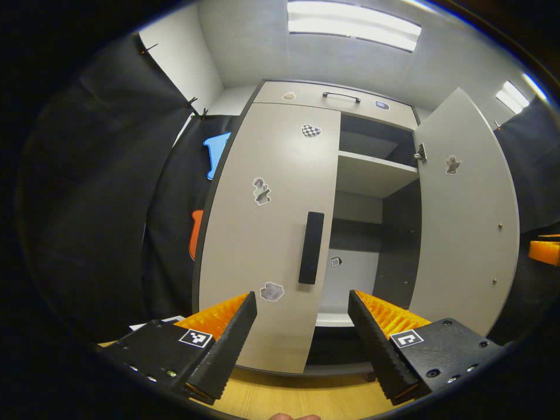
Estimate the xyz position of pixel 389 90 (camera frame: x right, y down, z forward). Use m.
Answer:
(0.996, -1.351, 1.214)

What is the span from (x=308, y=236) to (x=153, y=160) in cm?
82.2

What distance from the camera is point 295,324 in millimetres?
290

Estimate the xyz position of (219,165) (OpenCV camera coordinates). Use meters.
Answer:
(-0.130, -0.105, 0.369)

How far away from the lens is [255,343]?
0.285 metres

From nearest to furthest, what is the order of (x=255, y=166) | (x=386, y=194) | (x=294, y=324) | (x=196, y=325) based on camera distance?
(x=196, y=325) → (x=294, y=324) → (x=255, y=166) → (x=386, y=194)

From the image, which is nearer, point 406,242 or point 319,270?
point 319,270

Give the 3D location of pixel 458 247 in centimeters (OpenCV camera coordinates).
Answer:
(30.0, 7.4, 20.1)

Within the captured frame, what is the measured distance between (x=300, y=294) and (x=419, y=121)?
1.955ft

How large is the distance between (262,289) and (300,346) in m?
0.162

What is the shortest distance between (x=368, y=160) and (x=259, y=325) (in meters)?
0.456

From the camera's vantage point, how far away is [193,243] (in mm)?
758

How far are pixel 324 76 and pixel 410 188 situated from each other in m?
1.611

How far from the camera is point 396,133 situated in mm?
413

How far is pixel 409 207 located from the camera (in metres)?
0.413

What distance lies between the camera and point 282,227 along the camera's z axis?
33.5cm

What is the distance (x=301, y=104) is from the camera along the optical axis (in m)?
0.412

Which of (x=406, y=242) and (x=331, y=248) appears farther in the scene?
(x=331, y=248)

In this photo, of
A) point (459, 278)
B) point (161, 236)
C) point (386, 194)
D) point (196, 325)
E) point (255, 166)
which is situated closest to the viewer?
point (196, 325)

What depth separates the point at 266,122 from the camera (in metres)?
0.396

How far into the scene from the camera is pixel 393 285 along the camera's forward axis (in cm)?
41.8

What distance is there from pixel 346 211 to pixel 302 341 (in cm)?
48.3

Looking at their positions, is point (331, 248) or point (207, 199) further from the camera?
point (331, 248)
